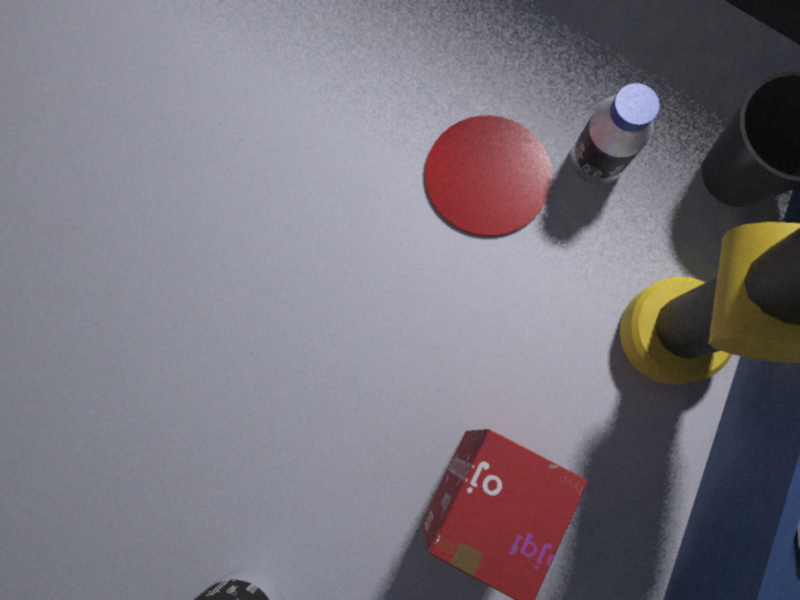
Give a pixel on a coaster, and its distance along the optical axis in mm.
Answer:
(488,175), 569 mm

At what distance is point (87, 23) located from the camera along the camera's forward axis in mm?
597

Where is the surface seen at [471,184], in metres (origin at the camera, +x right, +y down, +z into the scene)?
(0.058, -0.093, 0.567)

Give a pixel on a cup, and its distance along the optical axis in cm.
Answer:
(769,139), 55.8 cm

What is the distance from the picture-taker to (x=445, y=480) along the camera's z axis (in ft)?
1.629

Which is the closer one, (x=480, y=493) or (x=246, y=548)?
(x=480, y=493)

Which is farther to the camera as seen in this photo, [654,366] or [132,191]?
[132,191]

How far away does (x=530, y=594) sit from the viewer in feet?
1.252

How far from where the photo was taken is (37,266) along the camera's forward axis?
1.827ft

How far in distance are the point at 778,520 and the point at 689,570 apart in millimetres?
103

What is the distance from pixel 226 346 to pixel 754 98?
43.2cm

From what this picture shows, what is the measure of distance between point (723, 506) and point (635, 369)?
0.377 feet

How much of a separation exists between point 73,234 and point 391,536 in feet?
1.127

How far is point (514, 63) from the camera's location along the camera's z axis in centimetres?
59.2

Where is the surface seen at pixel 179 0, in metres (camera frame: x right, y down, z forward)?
(-0.188, -0.256, 0.602)

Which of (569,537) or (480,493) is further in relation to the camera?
(569,537)

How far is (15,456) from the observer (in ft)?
1.736

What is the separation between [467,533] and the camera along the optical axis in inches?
15.26

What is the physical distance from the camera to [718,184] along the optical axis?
54.9 centimetres
